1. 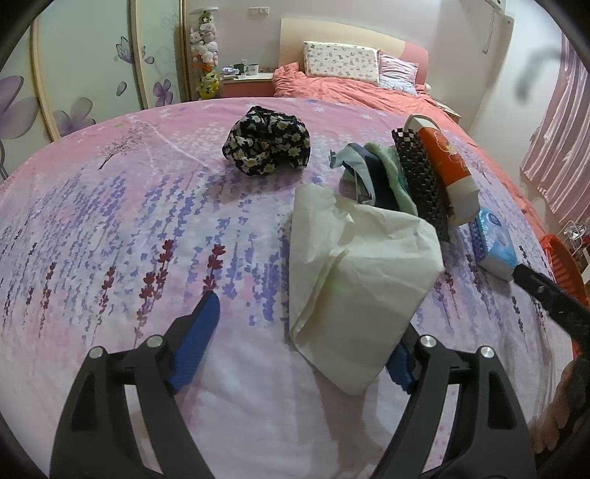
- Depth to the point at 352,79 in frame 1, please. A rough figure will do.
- 150 cm.
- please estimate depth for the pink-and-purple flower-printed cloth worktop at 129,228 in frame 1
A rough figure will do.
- 15 cm.
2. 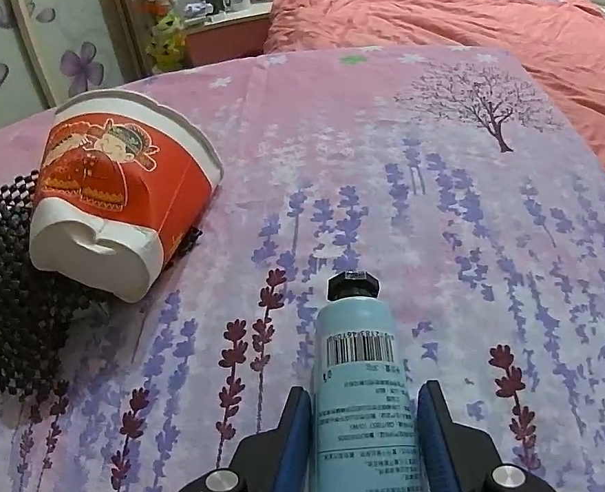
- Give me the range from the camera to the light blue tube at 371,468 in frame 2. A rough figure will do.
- 9 cm.
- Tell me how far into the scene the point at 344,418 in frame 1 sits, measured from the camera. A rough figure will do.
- 9 cm.
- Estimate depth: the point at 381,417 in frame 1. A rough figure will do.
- 8 cm.
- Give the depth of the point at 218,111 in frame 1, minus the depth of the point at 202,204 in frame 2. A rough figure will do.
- 10 cm.
